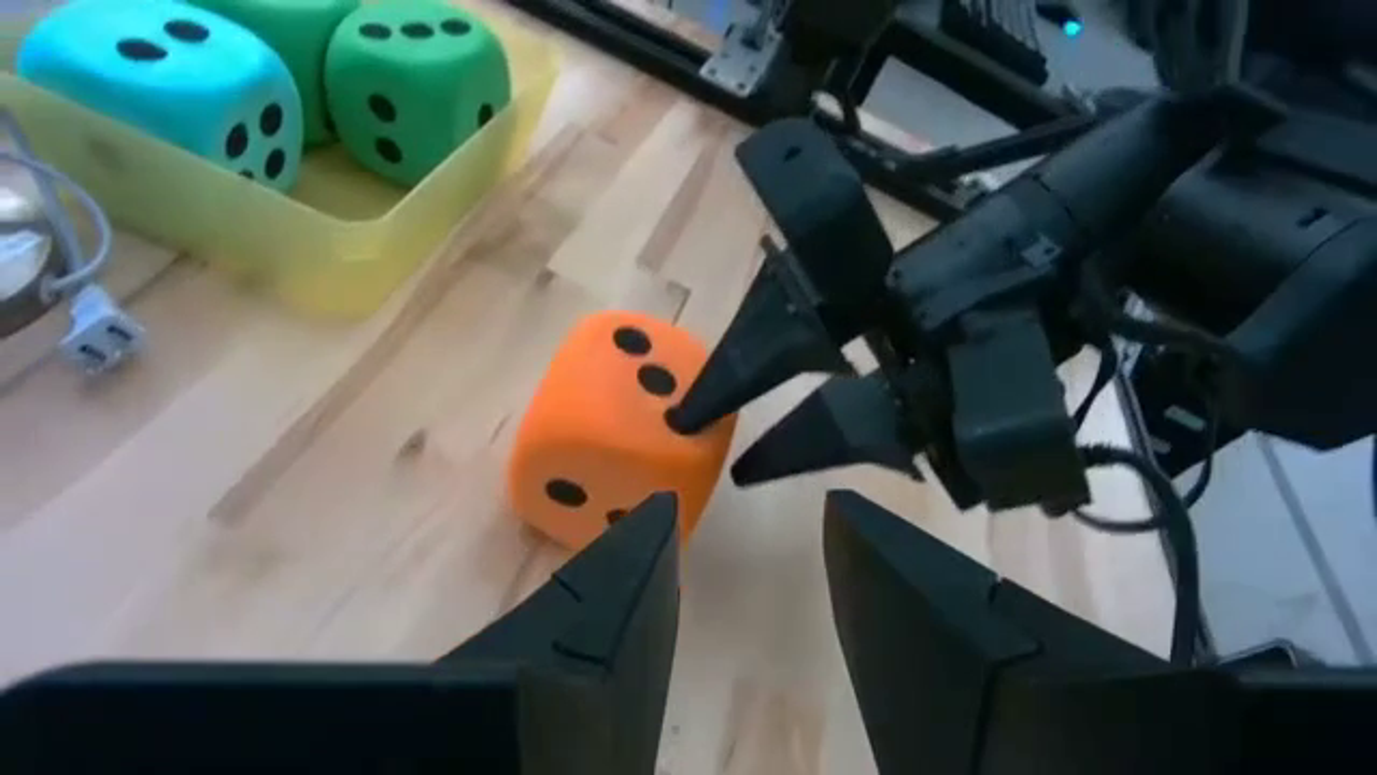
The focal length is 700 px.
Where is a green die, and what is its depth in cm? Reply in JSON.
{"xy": [418, 78], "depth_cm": 36.2}
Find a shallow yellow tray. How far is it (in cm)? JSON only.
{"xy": [328, 244], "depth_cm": 30.2}
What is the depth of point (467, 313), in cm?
37.4
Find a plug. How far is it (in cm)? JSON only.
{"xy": [102, 341], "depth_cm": 27.4}
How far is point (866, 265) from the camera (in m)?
0.23
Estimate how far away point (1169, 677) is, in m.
0.04
